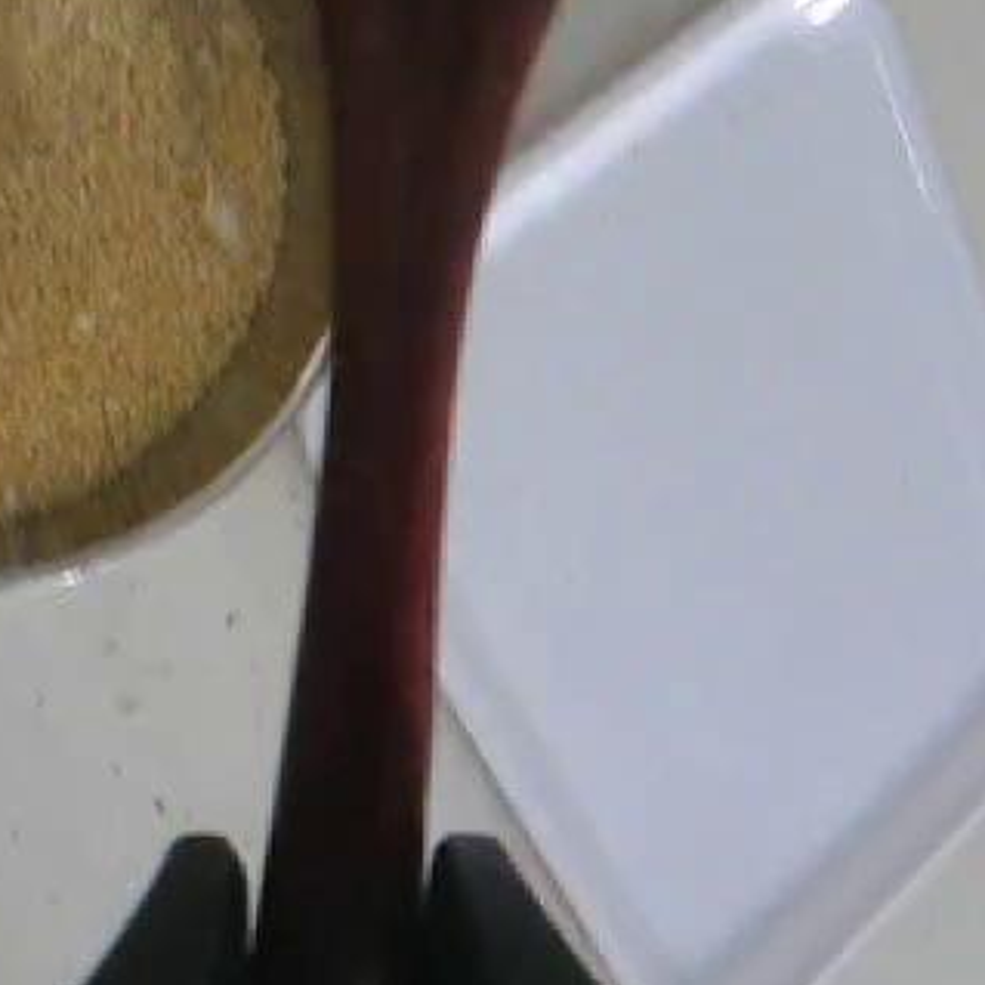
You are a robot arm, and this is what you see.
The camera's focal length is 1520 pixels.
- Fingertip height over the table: 0.197 metres
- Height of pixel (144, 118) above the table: 0.039 metres
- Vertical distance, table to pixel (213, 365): 0.045 metres
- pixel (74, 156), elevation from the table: 0.036 metres
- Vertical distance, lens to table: 0.293 metres
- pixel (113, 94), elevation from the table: 0.038 metres
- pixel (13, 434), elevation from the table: 0.043 metres
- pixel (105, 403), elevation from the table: 0.044 metres
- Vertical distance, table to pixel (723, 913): 0.000 metres
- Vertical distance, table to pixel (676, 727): 0.000 metres
